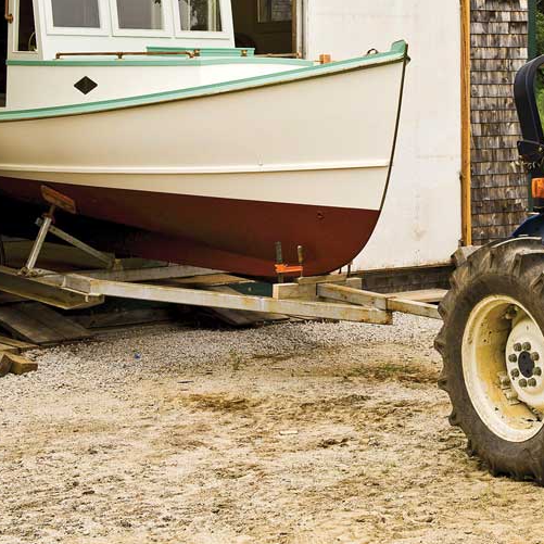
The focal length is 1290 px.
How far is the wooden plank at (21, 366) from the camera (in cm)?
897.7
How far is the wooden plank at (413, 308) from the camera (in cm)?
871.1
